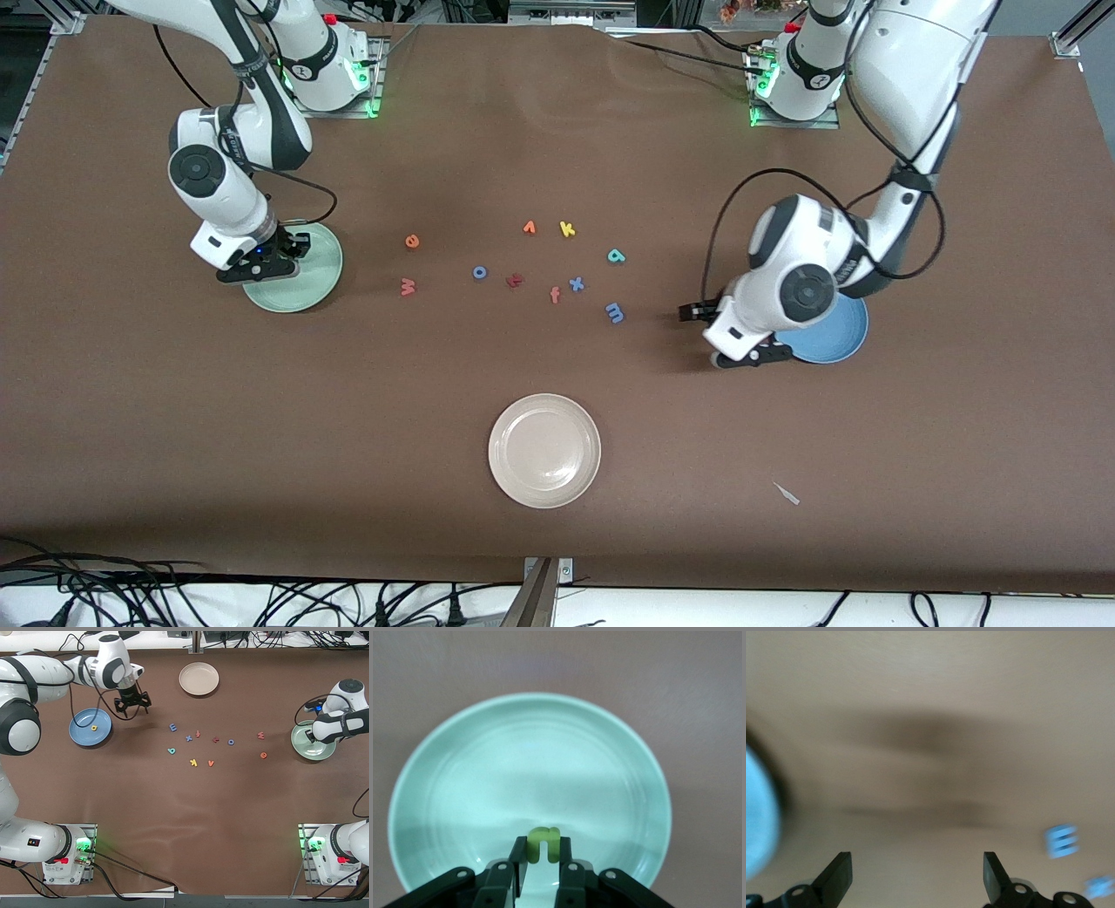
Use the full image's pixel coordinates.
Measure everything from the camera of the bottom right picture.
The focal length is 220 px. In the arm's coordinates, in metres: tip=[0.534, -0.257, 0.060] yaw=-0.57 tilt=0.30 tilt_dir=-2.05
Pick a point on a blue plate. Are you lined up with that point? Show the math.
Blue plate: pixel (757, 816)
Where the gripper would land: (920, 807)
Error right in the image ≈ -0.153 m
Error up in the image ≈ 0.004 m
Image right, in the arm's axes = (cos(yaw), sin(yaw)) = (cos(-0.57), sin(-0.57)) = (0.842, -0.540)
Image up, in the arm's axes = (-sin(yaw), cos(yaw)) = (0.540, 0.842)
Move = error right × image right + error up × image up = -0.153 × (0.842, -0.540) + 0.004 × (0.540, 0.842) = (-0.127, 0.086) m
New position = tip + move = (0.534, -0.257) + (-0.127, 0.086) = (0.407, -0.171) m
Distance to move = √((-0.127)² + 0.086²) = 0.153 m
Lined up (within 0.02 m)? 0.153 ≥ 0.02, so no
